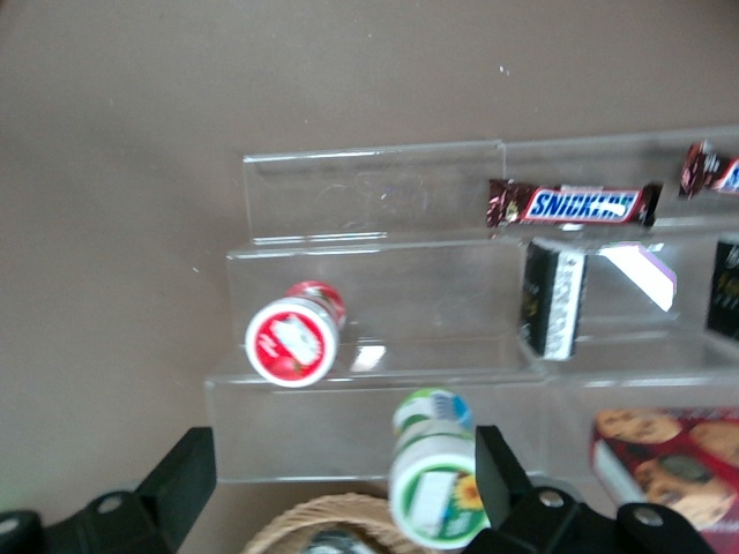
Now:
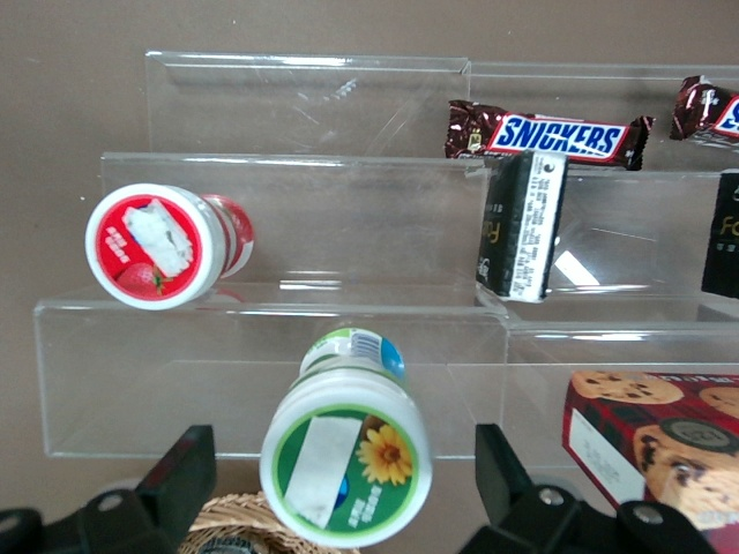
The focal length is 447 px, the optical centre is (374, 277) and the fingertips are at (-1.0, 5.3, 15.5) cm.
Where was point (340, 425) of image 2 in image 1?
[440, 477]
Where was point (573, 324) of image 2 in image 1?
[597, 374]
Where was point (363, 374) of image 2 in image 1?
[450, 439]
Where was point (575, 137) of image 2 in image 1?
[596, 204]
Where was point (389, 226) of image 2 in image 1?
[448, 294]
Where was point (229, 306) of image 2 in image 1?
[341, 375]
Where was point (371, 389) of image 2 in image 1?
[458, 452]
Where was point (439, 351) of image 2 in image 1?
[494, 399]
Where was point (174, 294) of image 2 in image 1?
[309, 376]
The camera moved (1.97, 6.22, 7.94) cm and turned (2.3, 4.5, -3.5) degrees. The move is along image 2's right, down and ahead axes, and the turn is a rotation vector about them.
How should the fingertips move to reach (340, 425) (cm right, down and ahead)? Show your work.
Match in image 1: (440, 477)
Lens distortion: small
Corrected for the turn = (440, 477) rotated by (-2.3, -4.5, 3.5) degrees = (392, 500)
Shift in y = 500 - 425 = 75 px
Pixels from centre = 500 - 277 = 223 px
Depth = (focal length * move down - pixels from centre * move ahead) / shift = (447 * 6.22 - 223 * 7.94) / 75 = (2780.34 - 1770.62) / 75 = 1009.72 / 75 = 13.5 cm
Right of the camera = (x - centre x) * depth / focal length = (340 - 374) * 13.5 / 447 = -1.0 cm
Down from the camera = (y - centre y) * depth / focal length = (425 - 277) * 13.5 / 447 = 4.5 cm
From the fingertips = (right, down, depth) - fingertips = (-1.0, 4.5, 13.5) - (-1.0, 5.3, 15.5) = (0.0, -0.8, -2.0) cm
Between the fingers? maybe
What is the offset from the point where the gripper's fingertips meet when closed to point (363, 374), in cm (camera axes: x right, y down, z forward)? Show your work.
Match in image 1: (450, 439)
Lens distortion: small
Corrected for the turn = (450, 439) rotated by (-2.3, -4.5, 3.5) degrees = (405, 461)
Shift in y = 461 - 374 = 87 px
Pixels from centre = 461 - 277 = 184 px
Depth = (focal length * move down - pixels from centre * move ahead) / shift = (447 * 6.22 - 184 * 7.94) / 87 = (2780.34 - 1460.96) / 87 = 1319.38 / 87 = 15.2 cm
Right of the camera = (x - centre x) * depth / focal length = (363 - 374) * 15.2 / 447 = -0.4 cm
Down from the camera = (y - centre y) * depth / focal length = (374 - 277) * 15.2 / 447 = 3.3 cm
From the fingertips = (right, down, depth) - fingertips = (-0.4, 3.3, 15.2) - (-1.0, 5.3, 15.5) = (0.6, -2.0, -0.3) cm
Between the fingers? no
